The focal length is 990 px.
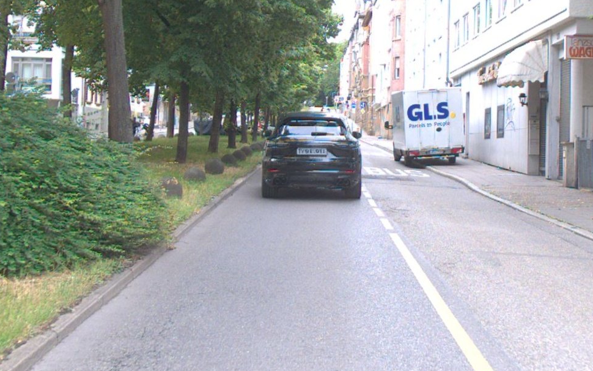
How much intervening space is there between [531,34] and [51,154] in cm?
2212

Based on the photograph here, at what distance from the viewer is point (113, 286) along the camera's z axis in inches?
335

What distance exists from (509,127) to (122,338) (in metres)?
27.7

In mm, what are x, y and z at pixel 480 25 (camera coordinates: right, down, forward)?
(7266, -6020, 38458)

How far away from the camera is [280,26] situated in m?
27.0

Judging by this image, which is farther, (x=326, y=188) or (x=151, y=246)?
(x=326, y=188)

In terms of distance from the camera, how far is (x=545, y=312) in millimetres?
8071

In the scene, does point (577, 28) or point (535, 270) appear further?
point (577, 28)

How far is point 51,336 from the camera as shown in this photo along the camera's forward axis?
6.55 meters

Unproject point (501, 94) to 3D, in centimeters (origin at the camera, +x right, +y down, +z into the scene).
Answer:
(727, -306, 3456)

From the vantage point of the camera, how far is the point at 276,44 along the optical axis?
29892 millimetres

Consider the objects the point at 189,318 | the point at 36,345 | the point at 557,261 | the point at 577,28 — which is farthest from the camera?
the point at 577,28

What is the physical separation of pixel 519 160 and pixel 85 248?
79.3 ft

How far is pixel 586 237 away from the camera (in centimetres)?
1475

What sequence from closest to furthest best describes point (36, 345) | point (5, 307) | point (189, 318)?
point (36, 345)
point (5, 307)
point (189, 318)

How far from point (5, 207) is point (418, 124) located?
28597 mm

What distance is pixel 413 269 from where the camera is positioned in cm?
1038

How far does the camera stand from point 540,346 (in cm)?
679

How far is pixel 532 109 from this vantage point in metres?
29.9

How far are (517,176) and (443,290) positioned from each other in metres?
23.3

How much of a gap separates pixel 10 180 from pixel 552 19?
67.8ft

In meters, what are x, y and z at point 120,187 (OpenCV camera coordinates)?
(-1.74, 0.01, 9.89)

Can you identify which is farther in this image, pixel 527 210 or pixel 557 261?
pixel 527 210
